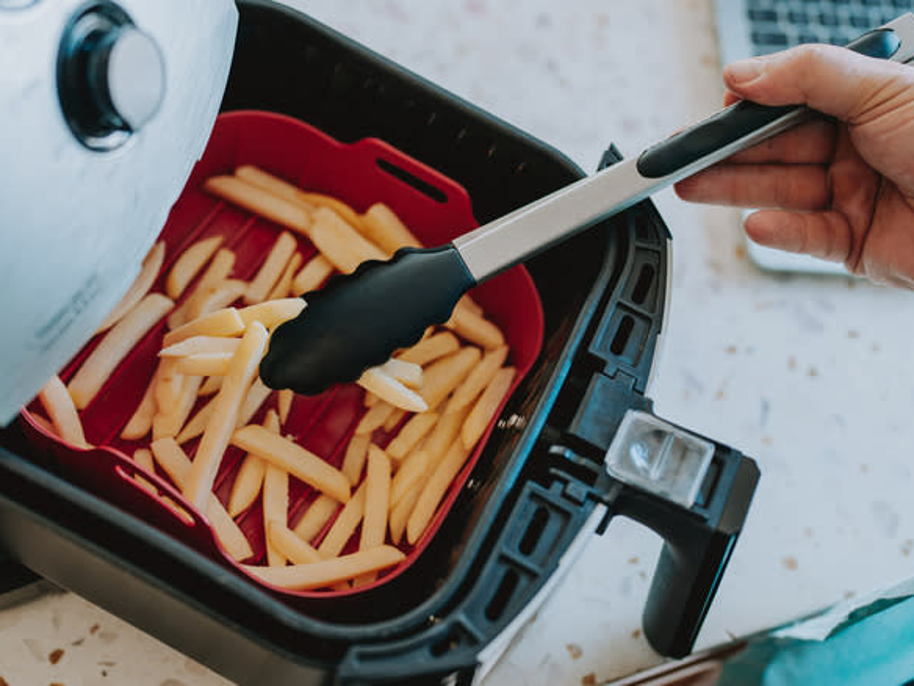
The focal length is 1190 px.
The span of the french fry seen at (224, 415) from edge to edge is 9 mm.
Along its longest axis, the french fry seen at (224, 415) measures 70 mm.
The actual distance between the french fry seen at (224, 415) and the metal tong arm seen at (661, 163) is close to 185 mm.
